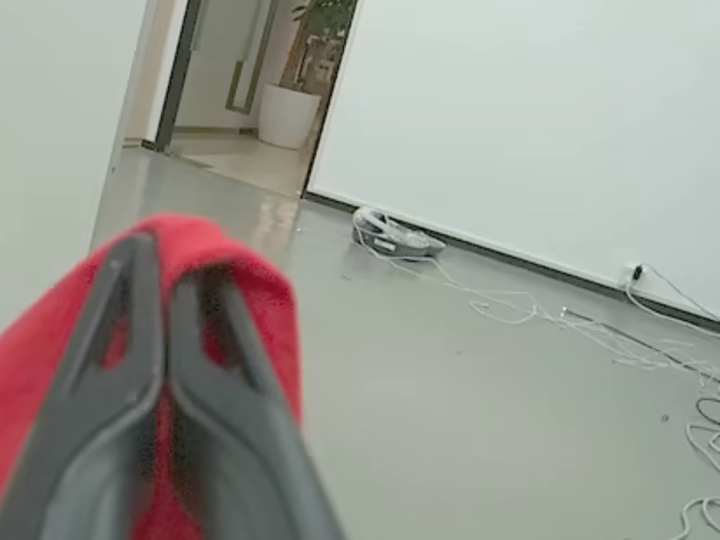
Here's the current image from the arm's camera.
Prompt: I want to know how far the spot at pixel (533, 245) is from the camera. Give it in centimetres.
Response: 408.9cm

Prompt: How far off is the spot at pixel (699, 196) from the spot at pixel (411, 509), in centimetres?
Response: 267.6cm

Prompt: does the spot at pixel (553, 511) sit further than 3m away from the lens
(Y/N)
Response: N

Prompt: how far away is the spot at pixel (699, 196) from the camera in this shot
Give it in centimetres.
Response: 390.2cm

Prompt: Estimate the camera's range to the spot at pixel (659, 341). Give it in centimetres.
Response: 356.1cm

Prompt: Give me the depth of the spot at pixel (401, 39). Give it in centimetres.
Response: 402.2cm

